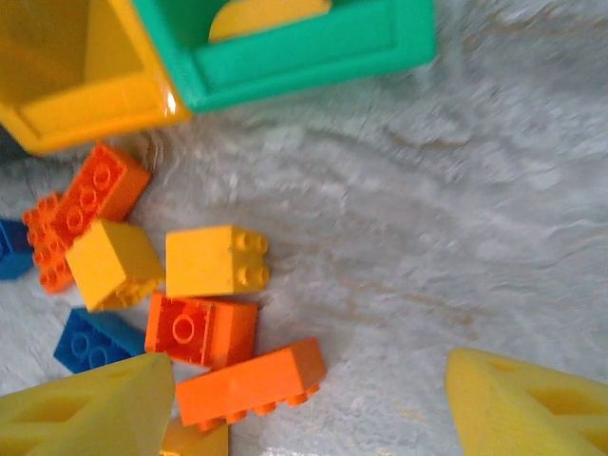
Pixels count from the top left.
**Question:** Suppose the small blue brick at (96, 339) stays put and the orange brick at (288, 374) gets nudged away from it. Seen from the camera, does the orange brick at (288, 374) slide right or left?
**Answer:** right

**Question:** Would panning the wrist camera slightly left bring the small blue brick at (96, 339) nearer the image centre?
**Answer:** yes

